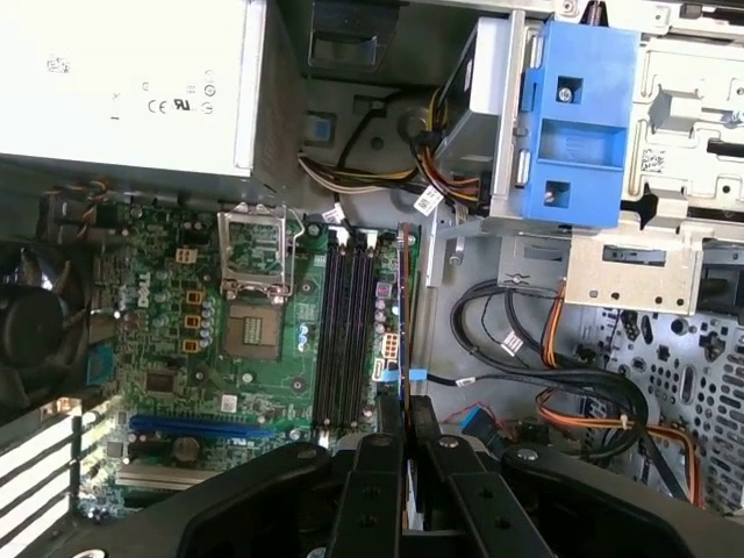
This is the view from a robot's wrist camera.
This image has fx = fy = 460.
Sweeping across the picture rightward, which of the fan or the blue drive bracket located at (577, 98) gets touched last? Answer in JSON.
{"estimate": "the blue drive bracket"}
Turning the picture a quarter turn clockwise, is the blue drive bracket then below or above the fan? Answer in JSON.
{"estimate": "below"}
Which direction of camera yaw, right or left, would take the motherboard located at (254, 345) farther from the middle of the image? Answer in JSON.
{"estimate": "right"}
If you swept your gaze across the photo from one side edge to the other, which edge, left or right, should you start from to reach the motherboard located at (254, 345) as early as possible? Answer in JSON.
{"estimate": "left"}
